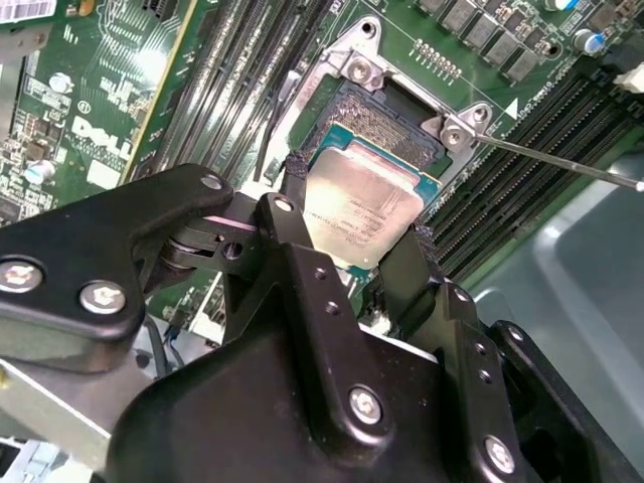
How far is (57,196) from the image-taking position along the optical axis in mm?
191

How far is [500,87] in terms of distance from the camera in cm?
15.4

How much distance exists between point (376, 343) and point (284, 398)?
0.094 feet

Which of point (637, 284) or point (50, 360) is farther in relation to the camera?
point (637, 284)

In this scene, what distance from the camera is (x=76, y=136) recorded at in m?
0.173

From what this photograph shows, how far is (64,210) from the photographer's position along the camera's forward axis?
72 mm

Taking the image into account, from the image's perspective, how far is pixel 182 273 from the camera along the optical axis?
10.0 centimetres

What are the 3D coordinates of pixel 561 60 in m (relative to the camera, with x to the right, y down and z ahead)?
(0.091, -0.067, 0.148)

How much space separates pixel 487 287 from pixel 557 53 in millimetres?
109

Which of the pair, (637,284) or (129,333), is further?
(637,284)

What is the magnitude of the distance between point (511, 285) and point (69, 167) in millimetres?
214

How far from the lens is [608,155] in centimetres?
16.7

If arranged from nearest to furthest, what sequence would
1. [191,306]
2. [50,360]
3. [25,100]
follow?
[50,360] < [25,100] < [191,306]

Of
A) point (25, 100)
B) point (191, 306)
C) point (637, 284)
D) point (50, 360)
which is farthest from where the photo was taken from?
point (191, 306)

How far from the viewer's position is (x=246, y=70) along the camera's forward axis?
0.153 m

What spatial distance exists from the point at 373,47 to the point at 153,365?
0.244 metres

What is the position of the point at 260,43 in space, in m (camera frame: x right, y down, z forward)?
(-0.022, -0.073, 0.147)

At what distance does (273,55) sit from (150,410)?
0.134m

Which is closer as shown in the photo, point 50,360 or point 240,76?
point 50,360

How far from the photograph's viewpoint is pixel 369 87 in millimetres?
154

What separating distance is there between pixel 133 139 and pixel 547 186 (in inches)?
7.18

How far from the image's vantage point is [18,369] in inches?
2.20

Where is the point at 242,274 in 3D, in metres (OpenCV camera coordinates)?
(-0.021, 0.009, 0.109)
